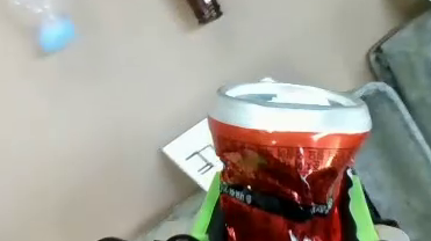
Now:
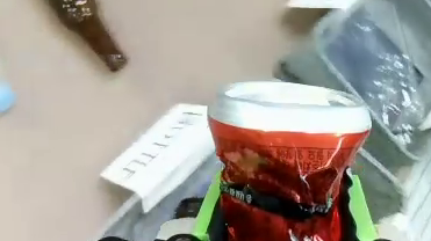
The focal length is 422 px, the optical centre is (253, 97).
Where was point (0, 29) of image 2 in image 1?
out of view
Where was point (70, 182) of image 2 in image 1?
[129, 152]
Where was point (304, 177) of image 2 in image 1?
moved
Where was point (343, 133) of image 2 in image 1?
moved
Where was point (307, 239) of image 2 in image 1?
moved
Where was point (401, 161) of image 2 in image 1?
out of view
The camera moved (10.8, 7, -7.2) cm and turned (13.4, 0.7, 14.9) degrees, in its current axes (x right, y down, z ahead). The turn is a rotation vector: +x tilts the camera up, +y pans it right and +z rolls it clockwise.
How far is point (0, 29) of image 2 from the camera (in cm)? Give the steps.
In image 1: out of view, so can't triangulate
Estimated depth ≈ 45.7 cm
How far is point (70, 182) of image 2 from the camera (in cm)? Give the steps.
In image 1: (129, 152)
Lens distortion: too large to triangulate
Estimated depth ≈ 42.1 cm
